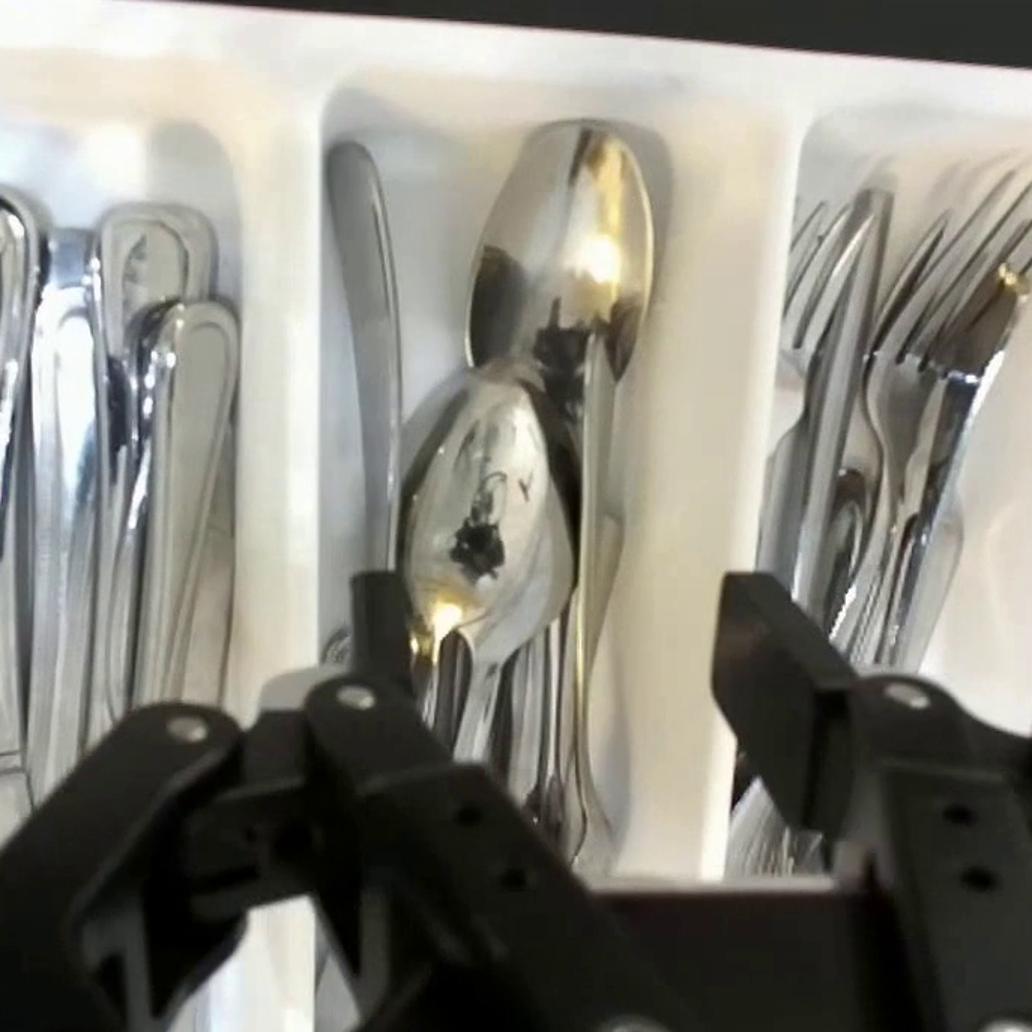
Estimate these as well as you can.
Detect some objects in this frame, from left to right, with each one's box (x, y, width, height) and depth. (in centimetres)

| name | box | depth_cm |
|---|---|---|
| silver spoon | [398, 368, 176, 392] | 24.7 |
| silver spoon | [467, 120, 188, 748] | 22.9 |
| silver fork | [757, 189, 132, 419] | 25.2 |
| silver fork | [817, 212, 134, 450] | 27.6 |
| silver fork | [831, 173, 184, 491] | 26.9 |

